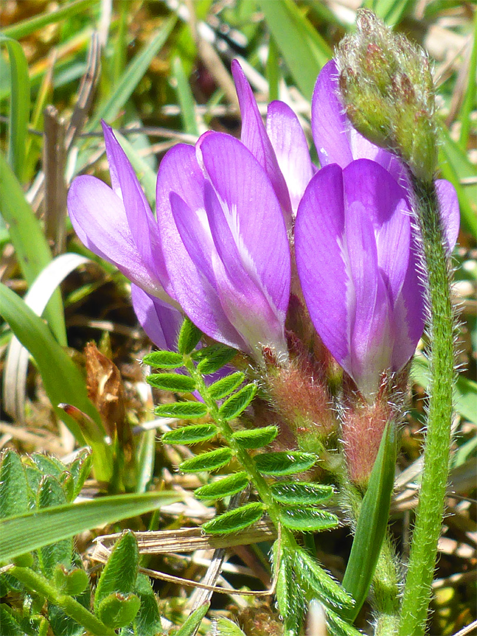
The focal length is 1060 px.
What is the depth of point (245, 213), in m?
0.060
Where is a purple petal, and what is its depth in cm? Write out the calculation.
Location: (324, 259)
Edges: (318, 172), (348, 372)
Apparent size = √((348 - 318)² + (372 - 172)²) = 202 px
Real size ≈ 1.1 cm
Distance from the camera = focal length × real size / apparent size = 1060 × 1.1 / 202 = 5.8 cm
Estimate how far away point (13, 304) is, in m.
0.076
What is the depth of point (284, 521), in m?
0.061
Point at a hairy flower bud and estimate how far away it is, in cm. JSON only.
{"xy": [390, 92], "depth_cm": 5.6}
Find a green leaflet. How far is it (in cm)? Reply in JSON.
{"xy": [119, 569], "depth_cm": 5.8}
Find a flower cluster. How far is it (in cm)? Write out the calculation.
Location: (275, 245)
Edges: (74, 181), (421, 292)
Apparent size = √((421 - 74)² + (292 - 181)²) = 364 px
Real size ≈ 2.1 cm
Distance from the camera = focal length × real size / apparent size = 1060 × 2.1 / 364 = 6.1 cm
